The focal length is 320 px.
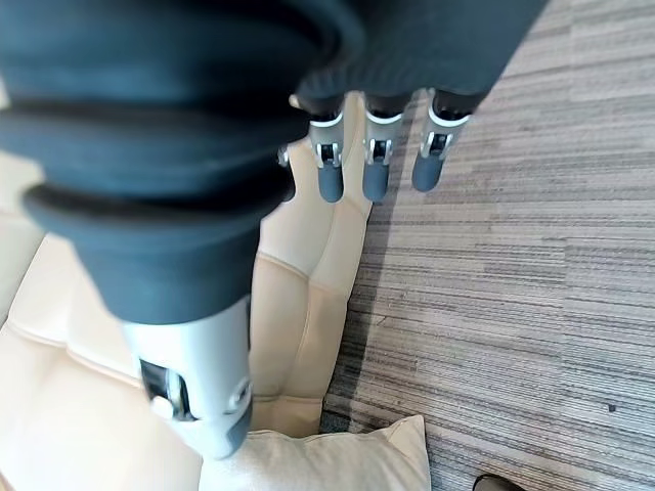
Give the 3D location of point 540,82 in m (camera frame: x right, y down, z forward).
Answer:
(0.511, -0.401, 0.730)

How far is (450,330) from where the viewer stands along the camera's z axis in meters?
0.648

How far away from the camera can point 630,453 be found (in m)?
0.475

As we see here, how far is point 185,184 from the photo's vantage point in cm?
4.5

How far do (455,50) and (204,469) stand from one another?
16.34 inches

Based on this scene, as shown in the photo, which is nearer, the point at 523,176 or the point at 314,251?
the point at 314,251

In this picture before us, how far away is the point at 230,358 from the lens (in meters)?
0.076

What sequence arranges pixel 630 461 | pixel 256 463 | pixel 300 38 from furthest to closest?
pixel 630 461 → pixel 256 463 → pixel 300 38

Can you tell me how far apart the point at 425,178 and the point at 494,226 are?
0.585 metres

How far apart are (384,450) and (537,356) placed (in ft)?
1.040

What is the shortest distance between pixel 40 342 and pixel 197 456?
39.3 centimetres

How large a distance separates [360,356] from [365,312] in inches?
3.82

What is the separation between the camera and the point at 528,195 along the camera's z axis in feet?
2.178

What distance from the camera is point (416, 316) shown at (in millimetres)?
687

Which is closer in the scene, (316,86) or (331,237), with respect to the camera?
(316,86)

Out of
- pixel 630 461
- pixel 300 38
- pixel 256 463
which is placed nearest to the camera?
pixel 300 38

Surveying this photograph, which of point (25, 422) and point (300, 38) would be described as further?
point (25, 422)

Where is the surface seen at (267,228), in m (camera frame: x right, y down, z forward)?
(-0.064, -0.047, 0.465)

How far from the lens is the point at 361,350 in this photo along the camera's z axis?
71.6 cm

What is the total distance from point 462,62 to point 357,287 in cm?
71.0

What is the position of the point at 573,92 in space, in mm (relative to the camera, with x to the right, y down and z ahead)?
(553, -358, 689)

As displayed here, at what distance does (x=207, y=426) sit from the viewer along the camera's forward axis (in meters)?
0.096

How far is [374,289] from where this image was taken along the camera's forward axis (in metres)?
0.749
